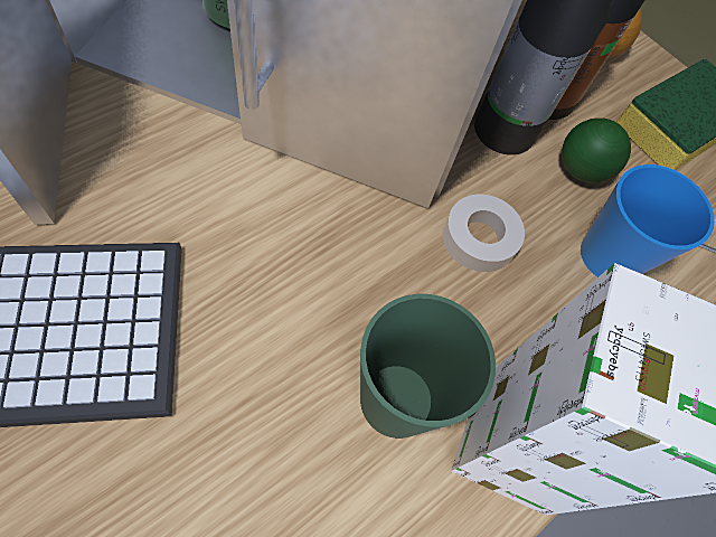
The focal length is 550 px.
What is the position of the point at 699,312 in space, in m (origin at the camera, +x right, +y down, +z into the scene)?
(0.145, 0.019, 0.234)

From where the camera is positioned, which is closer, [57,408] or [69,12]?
[57,408]

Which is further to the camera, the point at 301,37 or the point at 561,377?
the point at 301,37

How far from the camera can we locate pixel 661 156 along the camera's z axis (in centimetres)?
52.0

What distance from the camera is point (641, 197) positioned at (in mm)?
447

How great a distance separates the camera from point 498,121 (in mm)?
487

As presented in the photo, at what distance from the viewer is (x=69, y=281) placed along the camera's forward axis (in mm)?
394

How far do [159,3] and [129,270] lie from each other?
29.8 centimetres

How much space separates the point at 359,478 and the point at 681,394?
0.723 ft

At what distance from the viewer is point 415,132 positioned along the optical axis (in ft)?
1.324

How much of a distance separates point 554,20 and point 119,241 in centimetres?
36.3

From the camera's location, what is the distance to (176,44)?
1.711 ft

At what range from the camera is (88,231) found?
43.2 centimetres

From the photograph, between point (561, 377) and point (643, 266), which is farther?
point (643, 266)

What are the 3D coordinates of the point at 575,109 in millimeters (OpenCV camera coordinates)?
(218, -160, 552)

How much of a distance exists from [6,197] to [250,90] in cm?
22.4

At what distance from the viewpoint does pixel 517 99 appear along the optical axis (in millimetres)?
457
